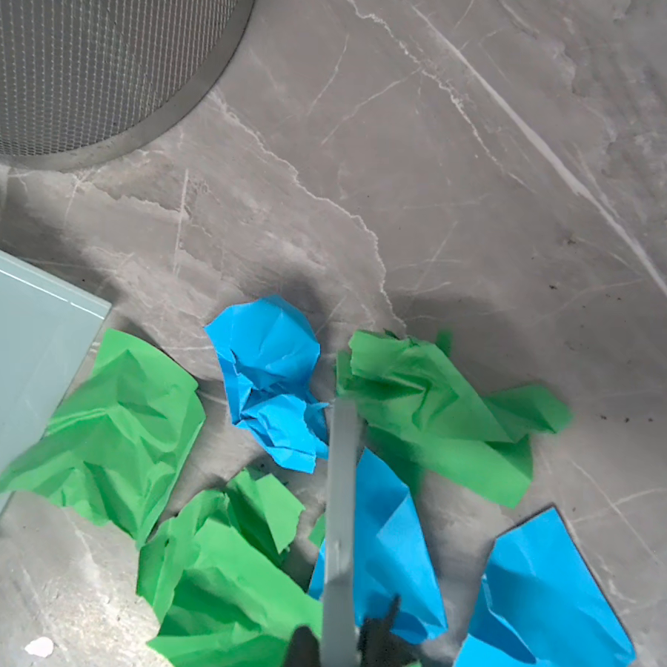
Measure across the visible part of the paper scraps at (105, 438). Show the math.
Physical size: about 6.8 cm
Endpoints: (57, 409), (176, 482)
Apparent size = sqrt((176 - 57)^2 + (482 - 409)^2) = 140 px
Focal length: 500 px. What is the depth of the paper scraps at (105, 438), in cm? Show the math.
Distance from the camera = focal length * physical size / apparent size = 500 * 6.8 / 140 = 24.3 cm
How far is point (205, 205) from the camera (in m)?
0.250
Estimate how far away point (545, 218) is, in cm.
23.9
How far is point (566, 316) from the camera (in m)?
0.234
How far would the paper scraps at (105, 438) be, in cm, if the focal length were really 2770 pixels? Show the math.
Distance from the camera = focal length * physical size / apparent size = 2770 * 6.8 / 140 = 134.5 cm
